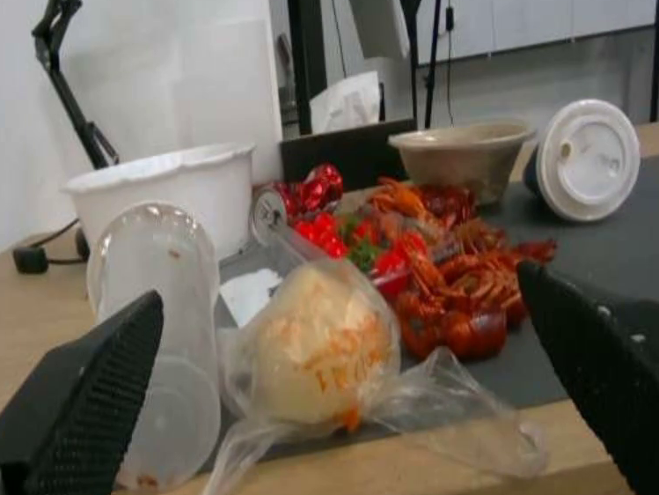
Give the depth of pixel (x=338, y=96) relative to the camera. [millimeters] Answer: Around 742 mm.
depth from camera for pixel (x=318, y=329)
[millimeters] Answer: Approximately 206 mm.
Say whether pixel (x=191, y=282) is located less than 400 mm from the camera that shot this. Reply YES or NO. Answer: YES.
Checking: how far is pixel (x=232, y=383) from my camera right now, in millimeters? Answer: I'd say 206 mm.
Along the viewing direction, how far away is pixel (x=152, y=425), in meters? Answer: It's 0.186 m away.
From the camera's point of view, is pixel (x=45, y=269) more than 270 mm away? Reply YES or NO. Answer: YES.
